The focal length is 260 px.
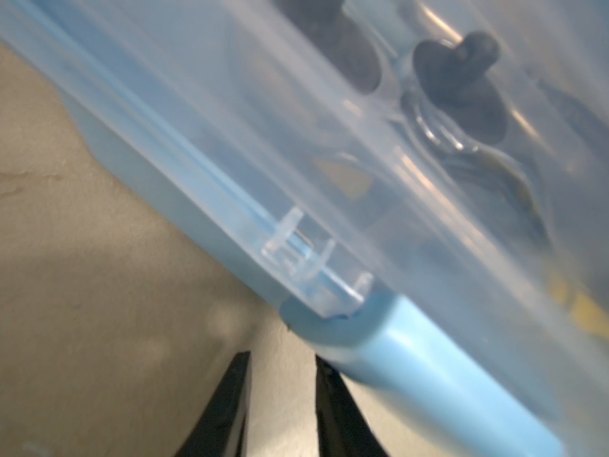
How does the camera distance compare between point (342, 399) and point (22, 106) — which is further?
point (22, 106)

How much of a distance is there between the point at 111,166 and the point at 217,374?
3.58 inches

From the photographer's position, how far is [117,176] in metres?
0.10

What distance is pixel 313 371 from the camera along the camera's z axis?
127 millimetres

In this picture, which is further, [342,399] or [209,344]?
[209,344]

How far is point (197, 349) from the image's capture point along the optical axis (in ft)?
0.35

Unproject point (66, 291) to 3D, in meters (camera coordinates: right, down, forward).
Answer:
(-0.090, 0.022, 0.089)

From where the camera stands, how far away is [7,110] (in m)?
0.09

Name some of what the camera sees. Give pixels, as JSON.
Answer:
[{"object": "blue latch", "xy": [386, 347]}]

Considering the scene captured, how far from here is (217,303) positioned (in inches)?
4.46

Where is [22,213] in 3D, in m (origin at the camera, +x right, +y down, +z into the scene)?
(-0.107, -0.005, 0.087)

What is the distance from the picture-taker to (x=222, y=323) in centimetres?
11.2

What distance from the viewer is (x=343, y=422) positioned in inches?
2.55

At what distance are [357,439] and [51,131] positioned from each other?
0.15 m

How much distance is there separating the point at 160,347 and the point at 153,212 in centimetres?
5.3

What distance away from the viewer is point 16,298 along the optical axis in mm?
82

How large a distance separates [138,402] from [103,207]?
0.07 m
